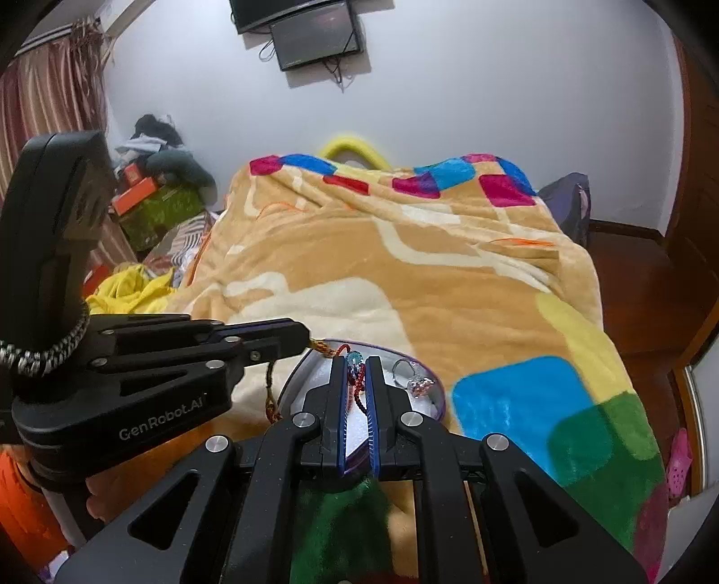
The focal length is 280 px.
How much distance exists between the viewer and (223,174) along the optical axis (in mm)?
1493

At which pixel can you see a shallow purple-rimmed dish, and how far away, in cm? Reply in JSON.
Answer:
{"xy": [438, 395], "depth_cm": 14.6}

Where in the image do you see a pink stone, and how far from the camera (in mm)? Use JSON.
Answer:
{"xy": [415, 382], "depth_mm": 162}

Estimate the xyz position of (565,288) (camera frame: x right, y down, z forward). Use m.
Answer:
(0.314, -0.014, 0.317)

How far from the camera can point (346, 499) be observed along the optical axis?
12.8 cm

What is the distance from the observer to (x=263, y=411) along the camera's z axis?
0.607 feet

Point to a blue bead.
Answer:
(354, 359)

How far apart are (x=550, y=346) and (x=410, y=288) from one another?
0.460 ft

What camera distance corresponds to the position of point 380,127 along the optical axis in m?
1.152

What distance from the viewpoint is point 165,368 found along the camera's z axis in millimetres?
81

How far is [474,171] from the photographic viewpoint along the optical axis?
0.542 meters

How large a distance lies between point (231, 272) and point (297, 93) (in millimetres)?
1238

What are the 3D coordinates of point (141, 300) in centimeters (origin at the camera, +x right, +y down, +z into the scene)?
(-45.8, 0.7, 48.2)

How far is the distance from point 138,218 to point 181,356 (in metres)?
1.728

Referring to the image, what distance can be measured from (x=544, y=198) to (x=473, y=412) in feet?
4.283

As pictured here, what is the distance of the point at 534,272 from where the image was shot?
0.295m

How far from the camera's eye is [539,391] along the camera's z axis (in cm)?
15.4

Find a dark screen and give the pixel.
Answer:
[314, 38]

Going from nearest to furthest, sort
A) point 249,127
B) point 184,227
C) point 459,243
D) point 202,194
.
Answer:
point 459,243 → point 184,227 → point 249,127 → point 202,194

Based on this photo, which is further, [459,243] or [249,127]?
[249,127]

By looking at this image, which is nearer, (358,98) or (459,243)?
(459,243)
